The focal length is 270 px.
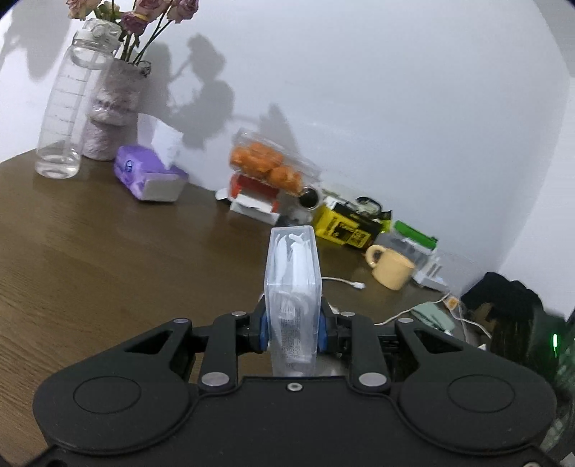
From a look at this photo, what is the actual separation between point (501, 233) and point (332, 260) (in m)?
1.071

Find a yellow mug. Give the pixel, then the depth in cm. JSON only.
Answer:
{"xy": [390, 266], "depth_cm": 64.7}

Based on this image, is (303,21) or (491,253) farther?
(491,253)

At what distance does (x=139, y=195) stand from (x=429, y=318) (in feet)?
2.158

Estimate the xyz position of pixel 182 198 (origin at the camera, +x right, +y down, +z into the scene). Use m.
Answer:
(-0.244, -0.085, 0.540)

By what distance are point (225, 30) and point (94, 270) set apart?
2.045 feet

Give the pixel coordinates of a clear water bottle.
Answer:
(65, 115)

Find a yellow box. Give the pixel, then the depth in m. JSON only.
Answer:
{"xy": [345, 226], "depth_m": 0.767}

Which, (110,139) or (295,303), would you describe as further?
(110,139)

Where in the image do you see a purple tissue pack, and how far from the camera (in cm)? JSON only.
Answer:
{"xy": [149, 172], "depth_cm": 40.5}

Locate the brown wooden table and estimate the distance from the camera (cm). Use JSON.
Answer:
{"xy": [108, 252], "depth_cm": 27.3}

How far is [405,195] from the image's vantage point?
0.847 meters

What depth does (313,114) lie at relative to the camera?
2.196ft

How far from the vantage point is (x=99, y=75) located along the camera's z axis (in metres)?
0.307

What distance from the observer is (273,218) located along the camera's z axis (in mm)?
651

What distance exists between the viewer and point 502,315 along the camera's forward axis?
3.471 ft

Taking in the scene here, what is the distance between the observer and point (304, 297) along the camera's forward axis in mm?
108

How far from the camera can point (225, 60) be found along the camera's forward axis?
55.0cm

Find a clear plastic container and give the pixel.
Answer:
(293, 284)

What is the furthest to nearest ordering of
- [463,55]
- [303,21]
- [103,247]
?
[463,55] → [303,21] → [103,247]

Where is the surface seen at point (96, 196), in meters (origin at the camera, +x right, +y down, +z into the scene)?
(-0.336, -0.069, 0.360)

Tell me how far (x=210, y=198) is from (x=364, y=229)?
453 mm

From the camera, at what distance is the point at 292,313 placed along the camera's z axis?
0.364 ft
